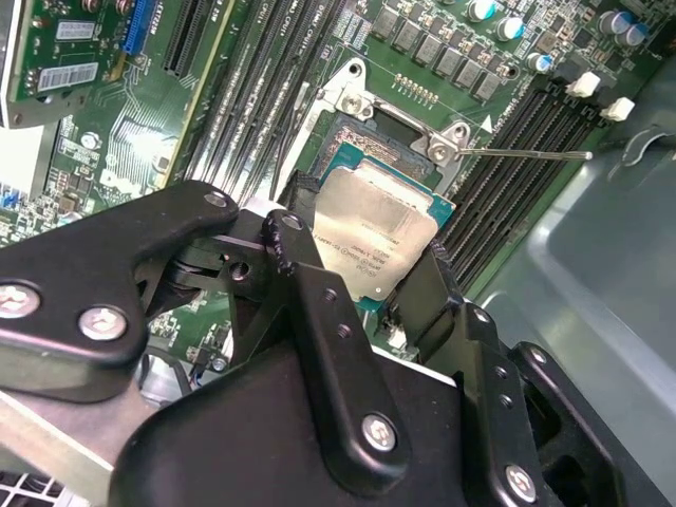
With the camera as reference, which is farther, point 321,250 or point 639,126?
point 639,126

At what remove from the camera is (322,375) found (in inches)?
2.73

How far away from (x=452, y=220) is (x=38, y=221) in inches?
8.35

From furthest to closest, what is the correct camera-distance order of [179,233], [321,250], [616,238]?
1. [616,238]
2. [321,250]
3. [179,233]

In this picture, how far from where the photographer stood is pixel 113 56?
163mm

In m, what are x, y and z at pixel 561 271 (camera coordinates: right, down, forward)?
(0.106, 0.010, 0.195)

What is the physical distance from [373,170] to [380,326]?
111 mm

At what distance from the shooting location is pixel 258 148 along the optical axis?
19.6 centimetres

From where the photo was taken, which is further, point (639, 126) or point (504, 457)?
point (639, 126)

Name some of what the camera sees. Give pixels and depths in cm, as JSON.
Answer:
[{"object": "motherboard socket", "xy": [385, 147], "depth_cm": 19.5}, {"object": "cpu", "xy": [376, 239], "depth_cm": 14.7}]

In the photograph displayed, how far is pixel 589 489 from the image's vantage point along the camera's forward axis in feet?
0.288

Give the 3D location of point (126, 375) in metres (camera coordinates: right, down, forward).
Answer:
(-0.031, 0.018, 0.061)

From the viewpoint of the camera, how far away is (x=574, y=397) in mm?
106

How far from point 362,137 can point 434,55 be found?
1.80 inches

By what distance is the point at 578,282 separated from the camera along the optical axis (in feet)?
0.604

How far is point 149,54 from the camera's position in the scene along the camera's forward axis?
0.179m

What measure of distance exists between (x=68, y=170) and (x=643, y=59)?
0.893ft

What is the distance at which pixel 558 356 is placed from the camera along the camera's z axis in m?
0.175
